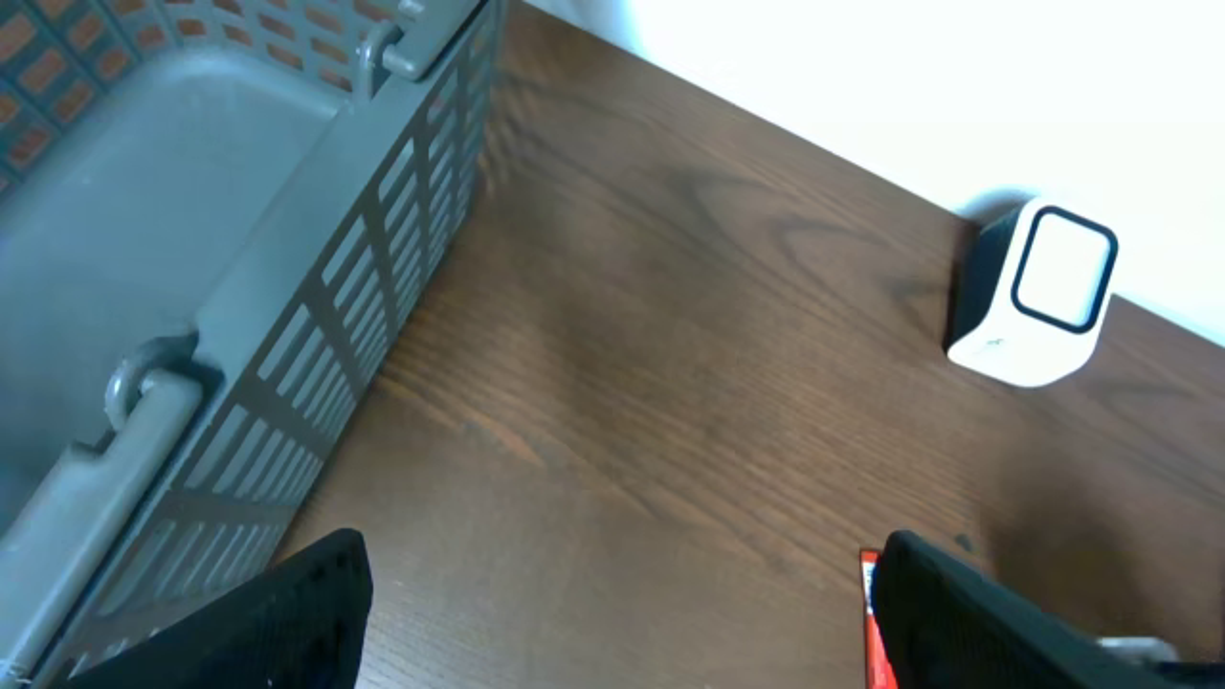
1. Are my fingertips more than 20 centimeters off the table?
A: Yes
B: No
A
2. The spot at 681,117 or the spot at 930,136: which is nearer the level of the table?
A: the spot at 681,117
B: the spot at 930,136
A
